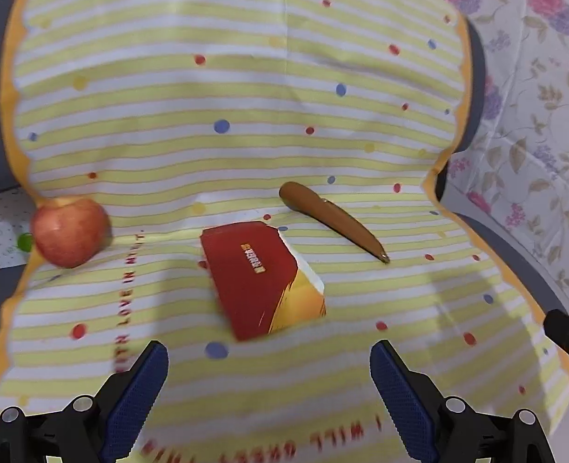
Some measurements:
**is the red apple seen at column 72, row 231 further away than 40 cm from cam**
No.

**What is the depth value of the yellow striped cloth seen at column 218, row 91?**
~23.7 cm.

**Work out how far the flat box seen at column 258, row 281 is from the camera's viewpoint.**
~21.9 cm.

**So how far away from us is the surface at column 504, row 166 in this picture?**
~48.9 cm.

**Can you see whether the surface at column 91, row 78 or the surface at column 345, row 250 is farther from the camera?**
The surface at column 345, row 250.

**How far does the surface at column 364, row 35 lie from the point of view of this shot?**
~26.3 cm.

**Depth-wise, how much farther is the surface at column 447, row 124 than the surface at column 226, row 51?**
~13.2 cm.

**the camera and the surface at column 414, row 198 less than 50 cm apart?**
Yes.

